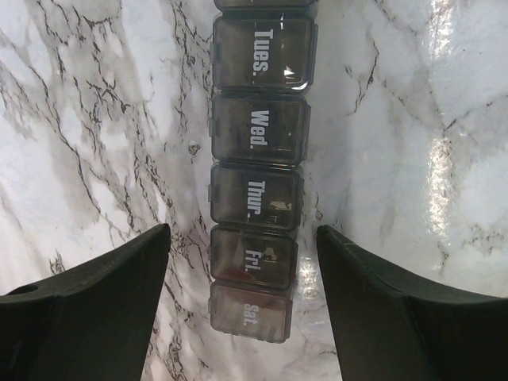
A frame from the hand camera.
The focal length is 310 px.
Relative to the gripper, how far over to the left or right is the grey weekday pill organizer located at column 263, row 45? Give it in meters. Use a full sentence. The left-right offset of the grey weekday pill organizer located at column 263, row 45 with respect to the end effector is 0.01 m right.
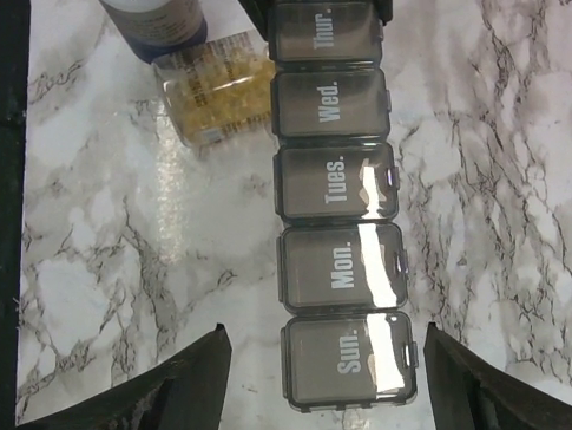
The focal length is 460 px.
Relative to the gripper, how far over to the left or right is the white-capped bottle? Give it in meters. Use a full sentence. The left-right offset of the white-capped bottle with respect to the end effector is 0.09 m left.
